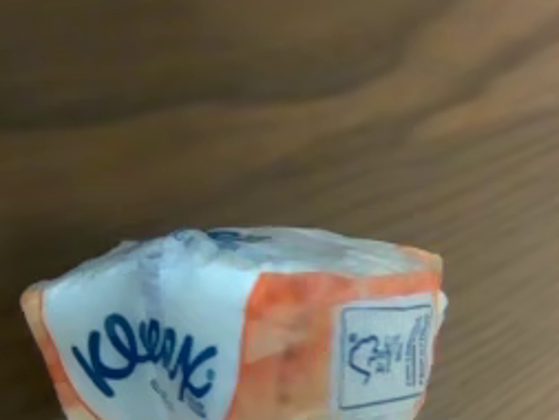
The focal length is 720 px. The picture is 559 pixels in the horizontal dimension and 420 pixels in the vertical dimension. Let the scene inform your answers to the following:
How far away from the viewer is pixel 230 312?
7.3 cm

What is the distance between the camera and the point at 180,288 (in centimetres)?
7.6

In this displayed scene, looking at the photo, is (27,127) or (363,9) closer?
(27,127)

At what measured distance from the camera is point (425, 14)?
0.533 ft

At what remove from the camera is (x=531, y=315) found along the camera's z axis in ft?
0.63

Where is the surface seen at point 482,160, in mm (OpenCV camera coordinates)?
(49, -12, 177)

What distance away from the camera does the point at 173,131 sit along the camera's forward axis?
0.12m

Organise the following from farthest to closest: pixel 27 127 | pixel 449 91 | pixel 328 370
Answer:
pixel 449 91, pixel 27 127, pixel 328 370

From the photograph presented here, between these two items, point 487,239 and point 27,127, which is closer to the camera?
point 27,127

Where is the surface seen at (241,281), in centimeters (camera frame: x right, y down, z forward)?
(-0.4, 0.7, 7.3)

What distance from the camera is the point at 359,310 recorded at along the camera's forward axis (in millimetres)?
77

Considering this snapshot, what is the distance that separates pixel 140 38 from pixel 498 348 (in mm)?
119

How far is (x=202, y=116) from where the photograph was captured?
0.13 metres

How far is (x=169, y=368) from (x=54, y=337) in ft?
0.08

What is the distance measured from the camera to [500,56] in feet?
0.59

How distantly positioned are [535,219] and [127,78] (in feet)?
0.39

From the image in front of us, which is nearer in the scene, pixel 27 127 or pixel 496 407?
pixel 27 127

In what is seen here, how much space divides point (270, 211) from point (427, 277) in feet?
0.19

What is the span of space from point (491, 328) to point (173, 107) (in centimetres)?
10.4

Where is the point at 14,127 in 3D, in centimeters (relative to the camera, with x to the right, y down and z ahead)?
(-4.0, -1.2, 10.9)

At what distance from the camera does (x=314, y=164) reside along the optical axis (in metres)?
0.14

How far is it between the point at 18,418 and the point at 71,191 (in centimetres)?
3.7

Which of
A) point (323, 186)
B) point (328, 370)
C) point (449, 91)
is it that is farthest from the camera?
point (449, 91)
